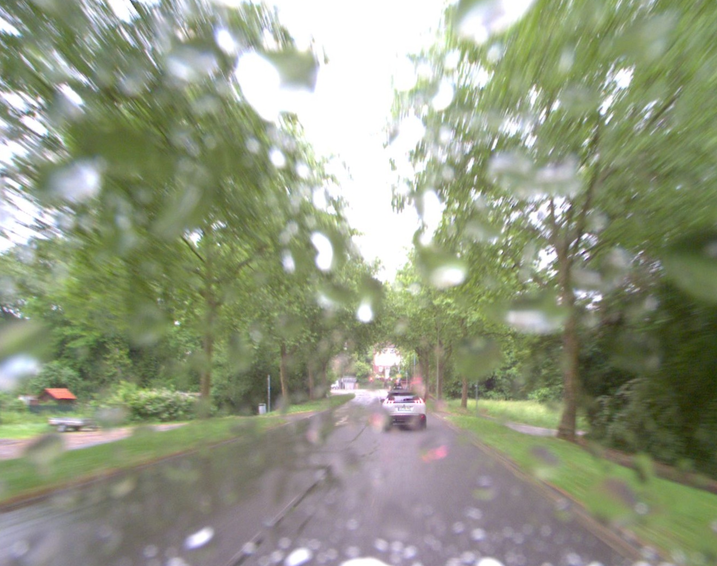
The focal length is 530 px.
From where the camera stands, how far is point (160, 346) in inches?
2532

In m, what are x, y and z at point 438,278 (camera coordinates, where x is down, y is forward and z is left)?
(-0.14, 22.11, -3.37)

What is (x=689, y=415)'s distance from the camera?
54.9ft

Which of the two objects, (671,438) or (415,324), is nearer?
(671,438)

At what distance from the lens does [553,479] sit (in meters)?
7.65

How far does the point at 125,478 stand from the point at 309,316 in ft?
101

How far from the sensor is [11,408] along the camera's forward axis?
39.7 metres

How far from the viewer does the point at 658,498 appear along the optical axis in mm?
5930

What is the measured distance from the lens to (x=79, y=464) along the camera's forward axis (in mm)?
9539

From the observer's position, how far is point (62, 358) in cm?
6454

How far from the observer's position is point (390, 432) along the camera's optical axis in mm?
18095

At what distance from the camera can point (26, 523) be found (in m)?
7.83

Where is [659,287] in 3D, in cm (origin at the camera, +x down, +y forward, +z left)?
(13, 1615, -950)

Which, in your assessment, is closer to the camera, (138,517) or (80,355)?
(138,517)

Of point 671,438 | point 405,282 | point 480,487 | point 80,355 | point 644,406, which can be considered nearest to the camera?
point 480,487

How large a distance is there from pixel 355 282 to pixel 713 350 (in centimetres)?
2985

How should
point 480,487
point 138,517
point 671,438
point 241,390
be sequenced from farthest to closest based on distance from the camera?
point 241,390
point 671,438
point 480,487
point 138,517

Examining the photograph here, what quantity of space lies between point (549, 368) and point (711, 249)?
14400 mm

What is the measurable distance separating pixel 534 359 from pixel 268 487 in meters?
21.9

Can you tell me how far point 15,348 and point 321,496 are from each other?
80.6 meters

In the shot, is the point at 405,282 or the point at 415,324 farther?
the point at 415,324

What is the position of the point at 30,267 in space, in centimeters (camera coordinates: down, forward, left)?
(-31, 1686, 961)

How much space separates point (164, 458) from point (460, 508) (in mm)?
7953
